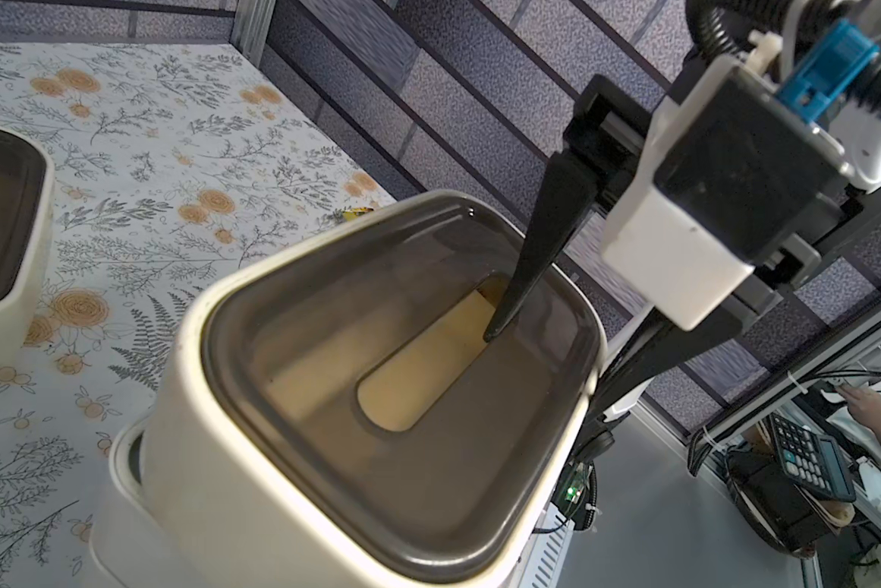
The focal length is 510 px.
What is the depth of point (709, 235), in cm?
11.0
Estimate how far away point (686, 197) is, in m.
0.108
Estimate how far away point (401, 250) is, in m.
0.212
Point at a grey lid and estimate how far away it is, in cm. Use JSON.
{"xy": [425, 488], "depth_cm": 15.2}
